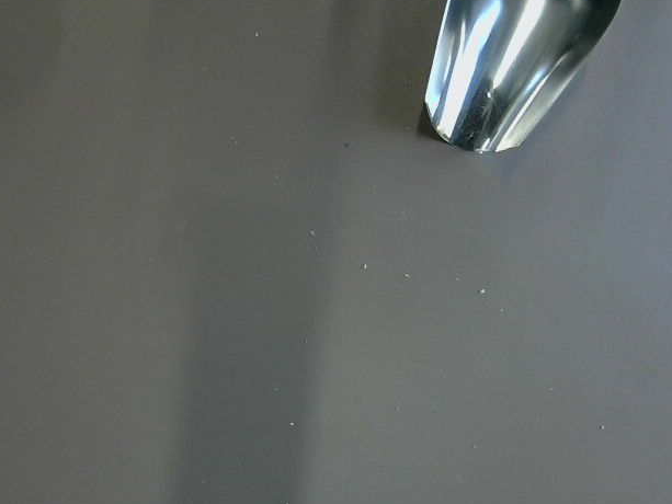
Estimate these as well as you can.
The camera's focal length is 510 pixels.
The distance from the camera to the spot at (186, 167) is thirty-five centimetres.
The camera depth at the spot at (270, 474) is thirty-five centimetres.
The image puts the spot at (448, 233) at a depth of thirty-four centimetres.
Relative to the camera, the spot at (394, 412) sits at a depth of thirty-four centimetres.
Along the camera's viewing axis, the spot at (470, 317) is thirty-four centimetres out.
